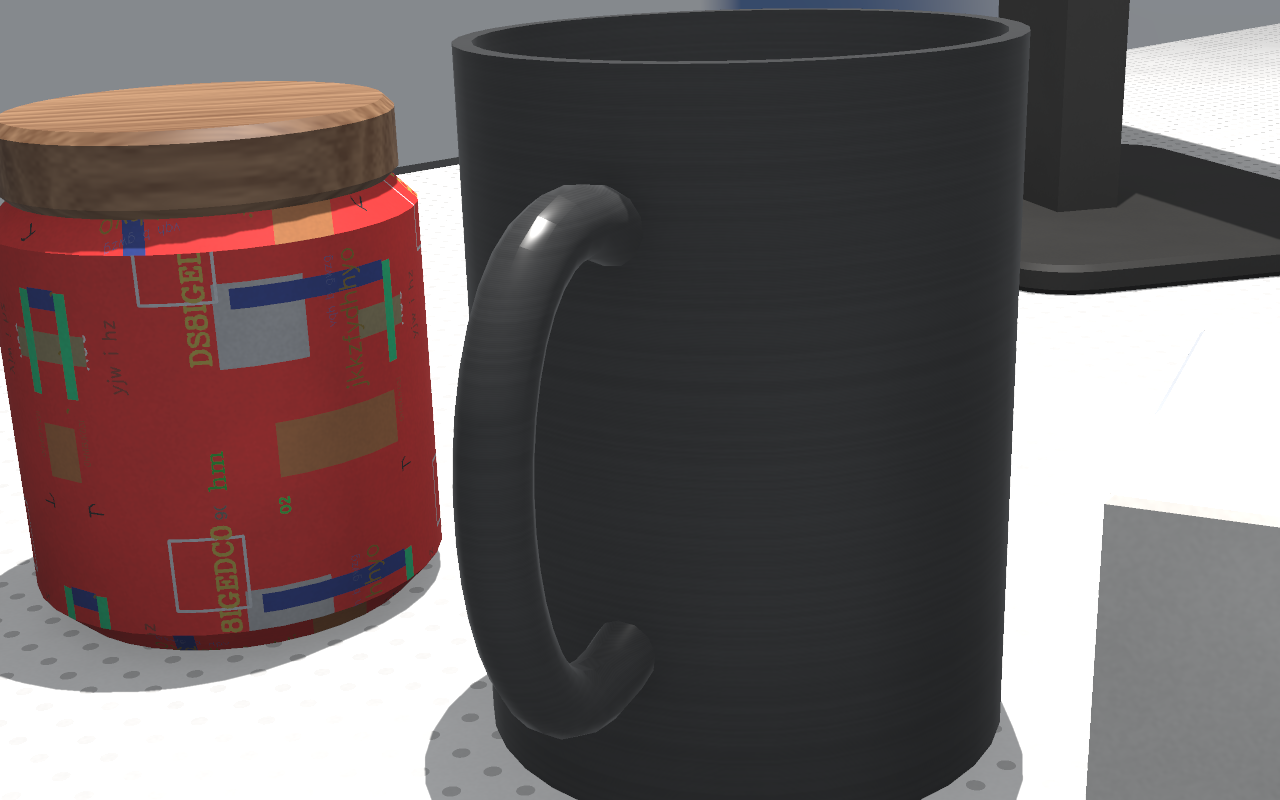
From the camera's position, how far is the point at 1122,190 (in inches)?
25.48

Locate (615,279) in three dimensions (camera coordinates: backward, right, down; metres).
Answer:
(-0.217, -0.003, -0.016)

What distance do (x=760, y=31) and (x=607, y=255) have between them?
90 millimetres

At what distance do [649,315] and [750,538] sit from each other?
0.034 metres

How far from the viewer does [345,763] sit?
0.261m

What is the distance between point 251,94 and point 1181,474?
0.687 feet

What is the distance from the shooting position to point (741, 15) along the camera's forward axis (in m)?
0.284

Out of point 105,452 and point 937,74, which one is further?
point 105,452

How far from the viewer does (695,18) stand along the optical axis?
0.930 feet

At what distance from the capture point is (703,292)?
0.214m

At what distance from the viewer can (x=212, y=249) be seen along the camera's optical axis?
0.273m

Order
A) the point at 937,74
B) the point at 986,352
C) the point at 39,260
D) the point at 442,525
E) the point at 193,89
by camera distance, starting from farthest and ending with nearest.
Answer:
the point at 442,525 → the point at 193,89 → the point at 39,260 → the point at 986,352 → the point at 937,74

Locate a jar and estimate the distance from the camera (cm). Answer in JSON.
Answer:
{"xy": [217, 358], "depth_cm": 27.8}

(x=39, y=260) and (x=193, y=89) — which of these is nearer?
(x=39, y=260)

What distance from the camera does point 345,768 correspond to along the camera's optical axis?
0.259m

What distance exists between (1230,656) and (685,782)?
3.84 inches

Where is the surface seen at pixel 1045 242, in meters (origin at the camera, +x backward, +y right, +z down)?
(-0.562, 0.141, -0.055)

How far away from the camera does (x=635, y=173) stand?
21.2 cm
